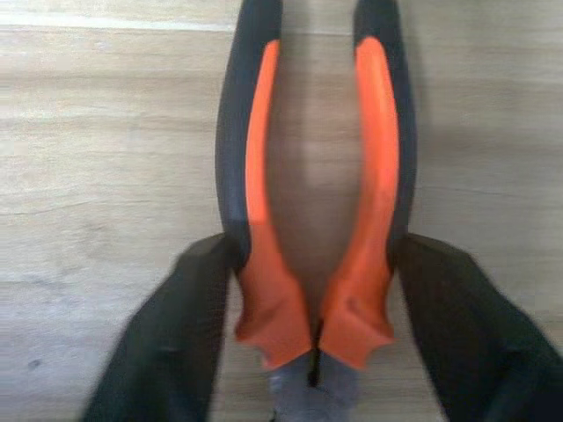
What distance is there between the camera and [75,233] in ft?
0.36

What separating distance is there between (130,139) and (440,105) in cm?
9.9

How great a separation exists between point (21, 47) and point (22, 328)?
88mm

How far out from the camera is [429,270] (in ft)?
0.26

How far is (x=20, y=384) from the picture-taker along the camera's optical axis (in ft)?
0.34

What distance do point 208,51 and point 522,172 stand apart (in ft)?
0.36

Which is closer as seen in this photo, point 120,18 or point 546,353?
point 546,353

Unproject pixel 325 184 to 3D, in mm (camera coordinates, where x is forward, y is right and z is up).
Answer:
(108, 15, 8)

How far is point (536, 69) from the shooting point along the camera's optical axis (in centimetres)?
11.3

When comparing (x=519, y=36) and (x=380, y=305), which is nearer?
(x=380, y=305)

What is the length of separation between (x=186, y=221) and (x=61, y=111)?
0.05m

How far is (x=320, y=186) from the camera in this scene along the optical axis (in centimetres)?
10.8

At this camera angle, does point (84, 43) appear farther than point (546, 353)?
Yes

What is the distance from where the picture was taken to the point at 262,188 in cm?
8.8

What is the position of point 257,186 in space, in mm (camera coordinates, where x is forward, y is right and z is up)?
(87, -5, 6)

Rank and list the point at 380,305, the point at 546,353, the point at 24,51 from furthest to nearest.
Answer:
1. the point at 24,51
2. the point at 380,305
3. the point at 546,353

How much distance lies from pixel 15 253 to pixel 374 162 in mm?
110

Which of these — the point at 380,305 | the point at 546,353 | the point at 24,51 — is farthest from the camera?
the point at 24,51

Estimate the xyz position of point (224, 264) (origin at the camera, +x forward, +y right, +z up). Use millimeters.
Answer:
(89, -13, -14)

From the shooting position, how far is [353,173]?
109mm

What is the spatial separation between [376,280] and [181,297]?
0.05m

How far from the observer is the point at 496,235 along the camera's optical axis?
111 millimetres

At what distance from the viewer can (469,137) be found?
4.41 inches
